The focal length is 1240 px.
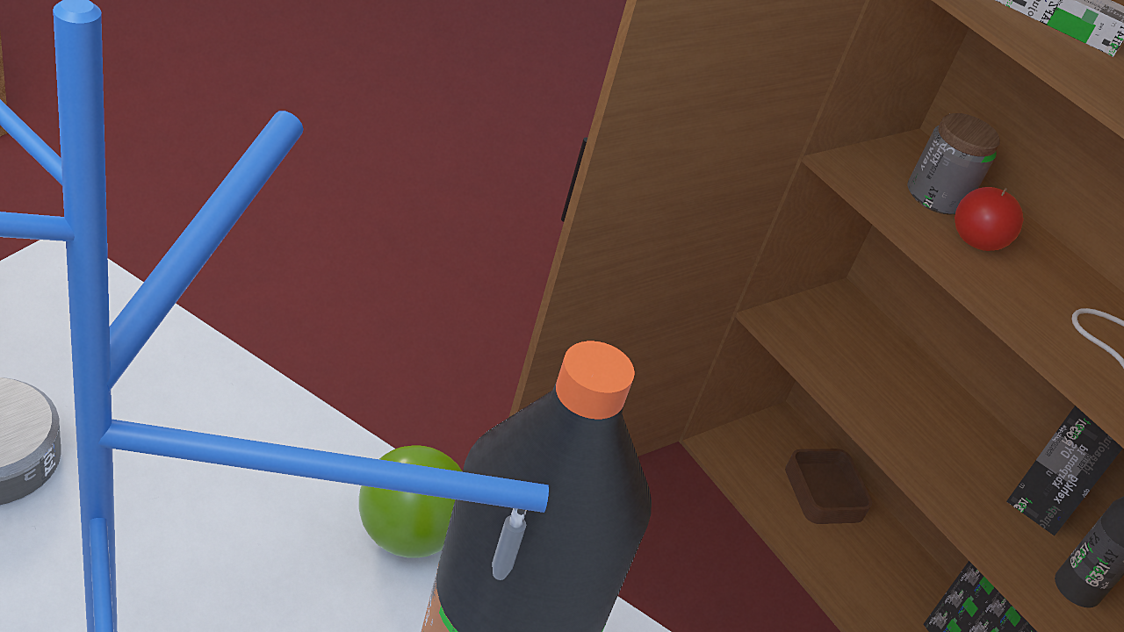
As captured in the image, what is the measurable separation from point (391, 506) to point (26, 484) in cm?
22.4

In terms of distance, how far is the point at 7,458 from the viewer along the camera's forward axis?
747 mm

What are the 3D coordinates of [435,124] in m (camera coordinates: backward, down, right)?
(-2.498, -0.386, -0.255)

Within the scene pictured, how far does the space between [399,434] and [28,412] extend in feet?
3.621

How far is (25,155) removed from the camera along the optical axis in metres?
2.149

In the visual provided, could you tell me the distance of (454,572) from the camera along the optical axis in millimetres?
574

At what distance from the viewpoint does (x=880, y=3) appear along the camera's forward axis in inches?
58.43

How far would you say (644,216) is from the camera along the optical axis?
4.972 feet

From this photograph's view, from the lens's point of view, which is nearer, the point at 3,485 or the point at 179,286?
the point at 179,286

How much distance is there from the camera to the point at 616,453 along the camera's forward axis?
529mm

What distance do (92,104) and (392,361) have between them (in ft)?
5.340

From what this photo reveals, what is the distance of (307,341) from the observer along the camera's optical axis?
1970 mm

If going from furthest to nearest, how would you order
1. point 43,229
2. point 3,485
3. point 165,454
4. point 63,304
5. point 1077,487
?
1. point 1077,487
2. point 63,304
3. point 3,485
4. point 165,454
5. point 43,229

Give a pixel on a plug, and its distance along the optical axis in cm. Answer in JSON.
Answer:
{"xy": [508, 544], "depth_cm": 50.3}

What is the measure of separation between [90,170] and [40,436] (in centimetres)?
44.1

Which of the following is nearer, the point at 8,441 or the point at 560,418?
the point at 560,418

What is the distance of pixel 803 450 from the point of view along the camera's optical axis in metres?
1.976

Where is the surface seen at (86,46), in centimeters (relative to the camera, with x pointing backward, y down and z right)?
(-35.0, -7.6, -13.4)
